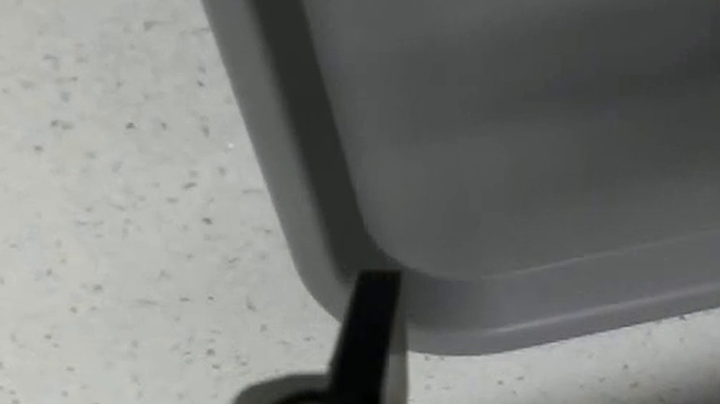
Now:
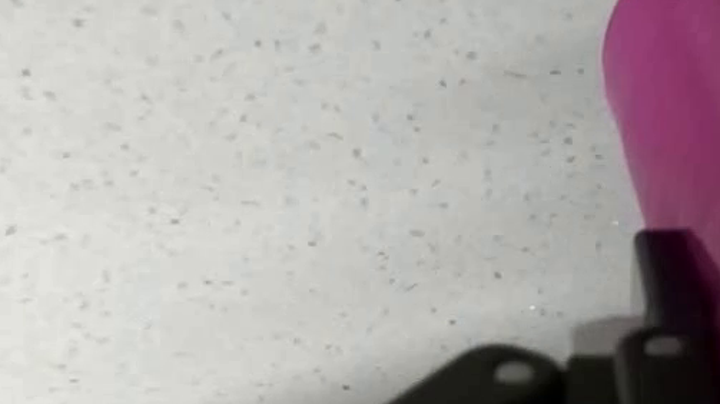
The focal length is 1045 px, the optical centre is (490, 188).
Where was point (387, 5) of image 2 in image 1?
[1, 249]
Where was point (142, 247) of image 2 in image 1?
out of view
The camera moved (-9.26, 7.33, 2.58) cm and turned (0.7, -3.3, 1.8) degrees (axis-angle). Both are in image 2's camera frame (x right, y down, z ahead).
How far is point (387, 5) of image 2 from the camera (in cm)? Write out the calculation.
Same point in image 1: (1, 249)
Lens distortion: small
Corrected for the turn = (1, 249) rotated by (-0.7, 3.3, -1.8) degrees = (74, 274)
Parallax in x = 74 − 387 = -313 px
Pixels from centre = 74 − 490 = -416 px
Depth = (focal length × move right − pixels from centre × move ahead) ÷ parallax = (1045 × (-9.26) − (-416) × 2.58) ÷ (-313) = (-9676.7 − (-1073.28)) ÷ (-313) = -8603.42 ÷ (-313) = 27.5 cm
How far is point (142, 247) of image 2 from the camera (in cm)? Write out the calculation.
Same point in image 1: out of view, so can't triangulate
Depth by eye ≈ 31.6 cm
